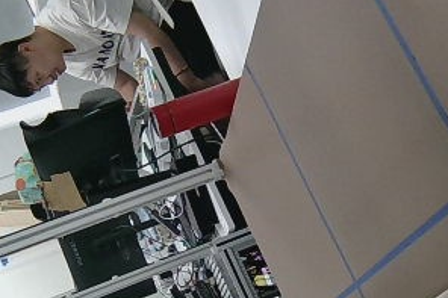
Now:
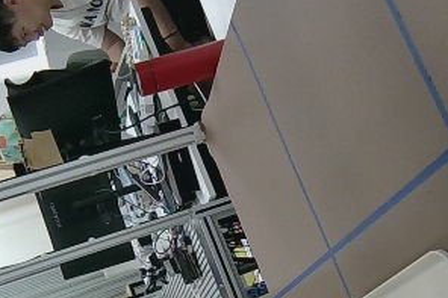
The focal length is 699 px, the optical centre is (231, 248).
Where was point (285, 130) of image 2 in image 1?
[304, 167]
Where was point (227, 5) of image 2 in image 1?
[239, 45]
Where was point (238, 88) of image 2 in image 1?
[255, 127]
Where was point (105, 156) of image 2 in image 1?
[126, 198]
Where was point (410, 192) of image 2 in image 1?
[434, 226]
